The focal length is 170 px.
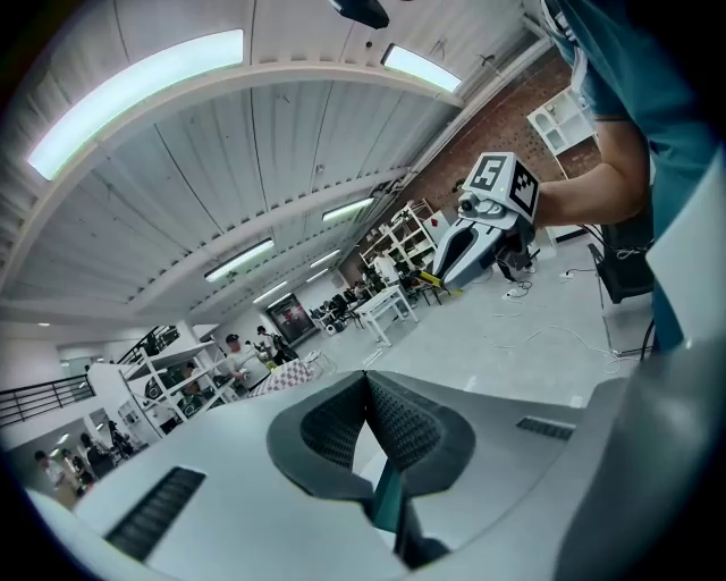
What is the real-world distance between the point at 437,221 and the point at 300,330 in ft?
24.949

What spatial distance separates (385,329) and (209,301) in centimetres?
663.4

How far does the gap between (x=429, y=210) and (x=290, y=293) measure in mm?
7276

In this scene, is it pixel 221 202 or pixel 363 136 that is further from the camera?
pixel 363 136

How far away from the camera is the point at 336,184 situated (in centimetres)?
446.8

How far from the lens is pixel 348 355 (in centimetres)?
566.4

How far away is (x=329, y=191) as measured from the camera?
14.391ft

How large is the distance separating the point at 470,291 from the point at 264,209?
591.8 centimetres

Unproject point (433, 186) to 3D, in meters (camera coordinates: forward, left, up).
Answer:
(5.384, -2.507, 3.624)

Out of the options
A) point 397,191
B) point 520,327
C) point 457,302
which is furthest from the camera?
point 397,191

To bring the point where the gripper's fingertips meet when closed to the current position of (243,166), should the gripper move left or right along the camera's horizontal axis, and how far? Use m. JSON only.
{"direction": "left", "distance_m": 2.006}

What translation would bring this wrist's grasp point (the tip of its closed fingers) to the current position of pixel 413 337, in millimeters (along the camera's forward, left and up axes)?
(4212, -1295, -1287)

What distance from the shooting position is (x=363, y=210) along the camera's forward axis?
6.923 metres

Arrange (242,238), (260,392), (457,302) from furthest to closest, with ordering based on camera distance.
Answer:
(457,302), (242,238), (260,392)

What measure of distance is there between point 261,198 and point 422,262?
5.982 meters

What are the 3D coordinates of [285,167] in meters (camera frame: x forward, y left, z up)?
(2.773, 1.549, 2.355)

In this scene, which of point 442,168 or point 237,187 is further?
point 442,168

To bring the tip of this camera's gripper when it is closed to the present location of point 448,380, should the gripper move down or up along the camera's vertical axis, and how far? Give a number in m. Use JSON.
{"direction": "down", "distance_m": 1.448}

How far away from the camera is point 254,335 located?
720.2 centimetres

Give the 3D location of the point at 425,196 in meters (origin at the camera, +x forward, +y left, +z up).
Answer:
(5.846, -2.345, 3.437)

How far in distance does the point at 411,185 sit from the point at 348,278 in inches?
207.24

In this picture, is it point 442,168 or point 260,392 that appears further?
point 442,168

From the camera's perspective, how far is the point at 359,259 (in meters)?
8.638

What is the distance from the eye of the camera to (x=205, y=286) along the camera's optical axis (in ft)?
14.178

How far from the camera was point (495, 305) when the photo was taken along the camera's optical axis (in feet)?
10.521

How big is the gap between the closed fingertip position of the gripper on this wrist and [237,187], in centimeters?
376.5

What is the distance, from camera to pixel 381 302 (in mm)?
4843
